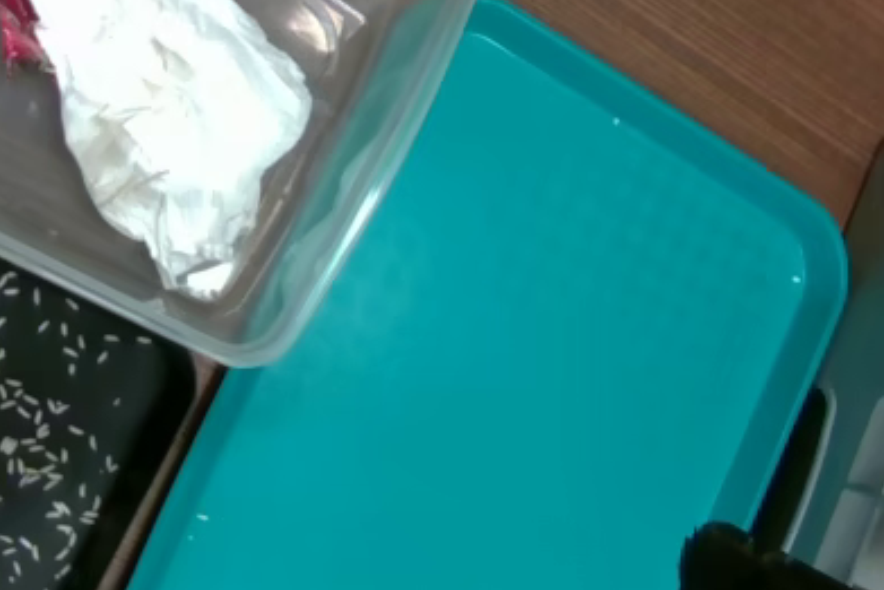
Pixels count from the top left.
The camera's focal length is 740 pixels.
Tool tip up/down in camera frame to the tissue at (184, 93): up
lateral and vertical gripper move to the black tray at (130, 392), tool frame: left: 9.4 cm; down: 11.7 cm
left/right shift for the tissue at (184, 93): left: 6.2 cm
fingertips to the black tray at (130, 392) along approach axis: 21.0 cm
